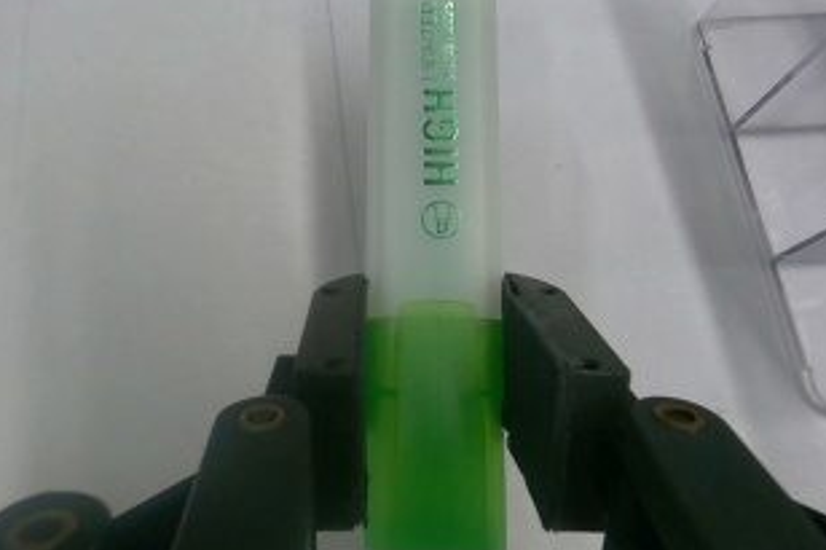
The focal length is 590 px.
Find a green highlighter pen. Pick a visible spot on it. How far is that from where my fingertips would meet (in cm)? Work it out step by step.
Where the fingertips would meet: at (428, 325), depth ≈ 11.2 cm
Green highlighter pen: at (435, 468), depth ≈ 8.1 cm
Forward = object depth - fingertip depth = 8.1 - 11.2 = -3.1 cm
Right of the fingertips ≈ -0.1 cm
Down from the fingertips ≈ 1.8 cm
Distance = √(forward² + right² + down²) = √((-3.1)² + (-0.1)² + 1.8²) = 3.6 cm
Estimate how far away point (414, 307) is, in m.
0.085
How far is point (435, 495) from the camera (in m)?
0.081
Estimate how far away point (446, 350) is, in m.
0.084
